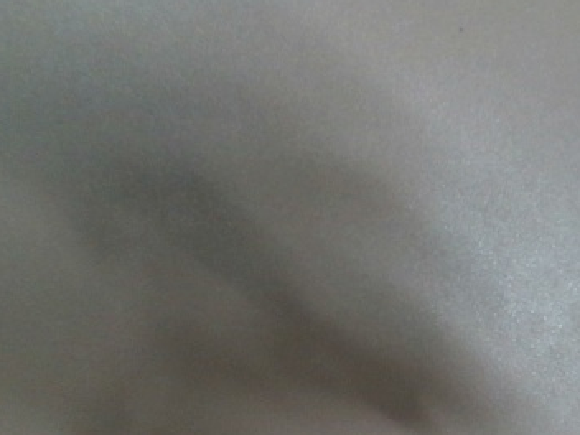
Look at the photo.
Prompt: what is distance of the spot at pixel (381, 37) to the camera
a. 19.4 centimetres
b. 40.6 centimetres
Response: a

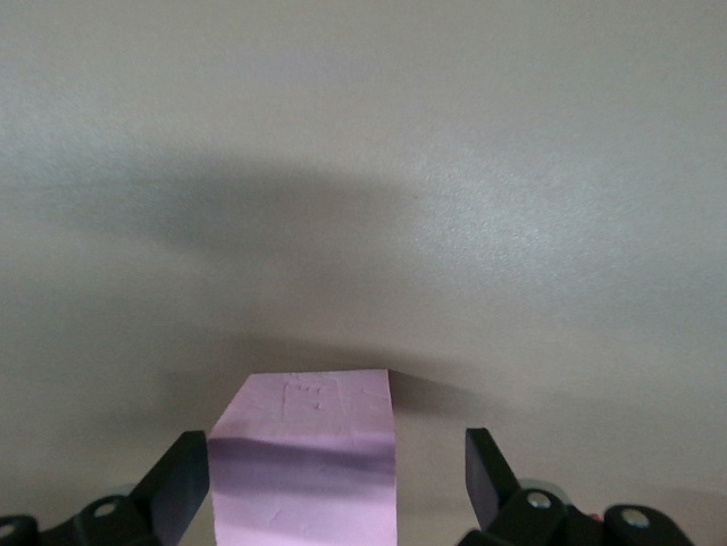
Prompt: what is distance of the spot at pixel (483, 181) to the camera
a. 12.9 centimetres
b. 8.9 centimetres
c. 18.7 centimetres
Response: c

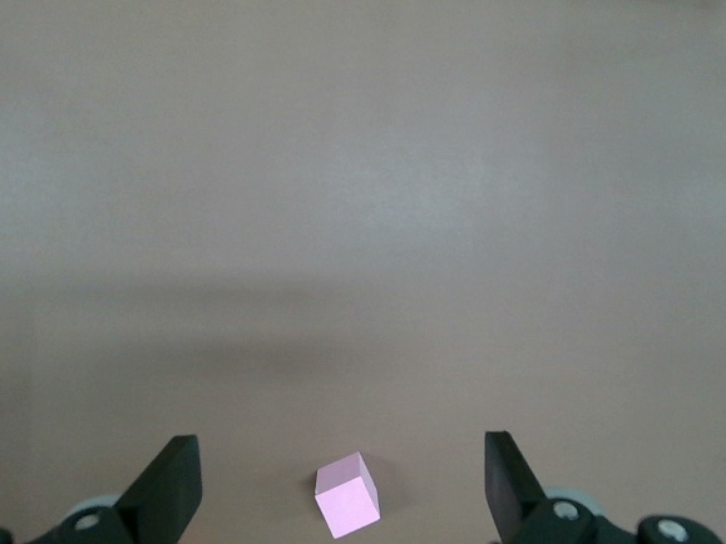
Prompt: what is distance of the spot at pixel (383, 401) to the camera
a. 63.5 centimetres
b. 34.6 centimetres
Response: a

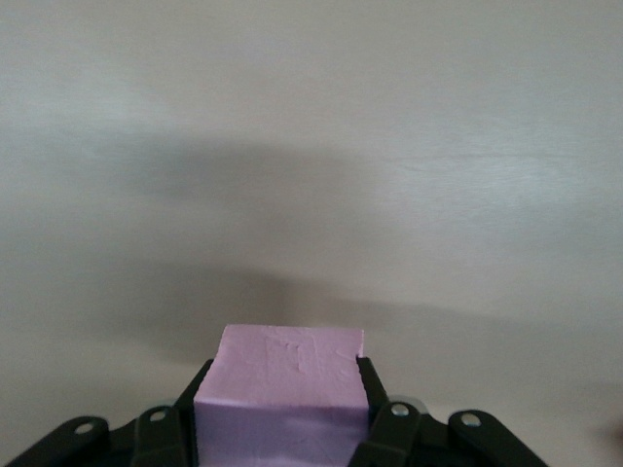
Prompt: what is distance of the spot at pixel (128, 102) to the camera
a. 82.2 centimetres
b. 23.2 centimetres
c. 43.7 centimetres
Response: b

